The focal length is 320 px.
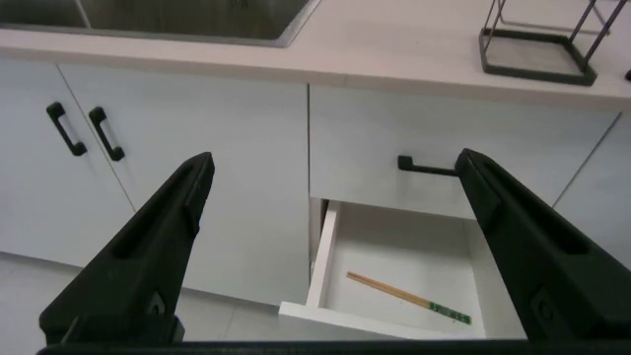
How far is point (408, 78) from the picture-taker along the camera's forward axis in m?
0.38

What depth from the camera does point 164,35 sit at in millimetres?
488

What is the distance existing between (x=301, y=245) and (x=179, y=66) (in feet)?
1.27

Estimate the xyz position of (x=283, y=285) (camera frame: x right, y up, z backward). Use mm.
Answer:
(-70, -238, -758)

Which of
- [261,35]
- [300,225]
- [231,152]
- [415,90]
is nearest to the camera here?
[415,90]

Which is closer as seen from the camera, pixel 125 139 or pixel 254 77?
pixel 254 77

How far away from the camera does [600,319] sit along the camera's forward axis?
0.07 metres

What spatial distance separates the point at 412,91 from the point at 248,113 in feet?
0.75

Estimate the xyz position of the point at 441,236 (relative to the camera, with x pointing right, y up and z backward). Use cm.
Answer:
(28.2, -11.4, -70.7)

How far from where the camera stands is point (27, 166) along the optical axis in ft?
2.14

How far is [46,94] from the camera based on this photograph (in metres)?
0.52

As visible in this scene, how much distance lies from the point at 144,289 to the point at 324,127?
1.322 feet

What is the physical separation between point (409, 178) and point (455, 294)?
0.910 ft

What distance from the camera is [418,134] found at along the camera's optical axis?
440mm

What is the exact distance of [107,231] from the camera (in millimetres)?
754

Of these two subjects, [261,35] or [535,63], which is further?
[261,35]

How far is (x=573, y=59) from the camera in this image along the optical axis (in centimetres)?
41.4

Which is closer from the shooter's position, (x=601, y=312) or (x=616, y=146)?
(x=601, y=312)

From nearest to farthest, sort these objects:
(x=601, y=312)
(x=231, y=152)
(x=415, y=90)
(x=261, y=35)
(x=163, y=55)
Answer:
(x=601, y=312) < (x=415, y=90) < (x=163, y=55) < (x=231, y=152) < (x=261, y=35)

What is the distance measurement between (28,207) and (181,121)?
554mm

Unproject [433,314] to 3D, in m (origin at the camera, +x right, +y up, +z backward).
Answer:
(0.220, -0.238, -0.588)

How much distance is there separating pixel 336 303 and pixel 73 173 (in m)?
0.58

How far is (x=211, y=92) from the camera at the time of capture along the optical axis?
1.492ft
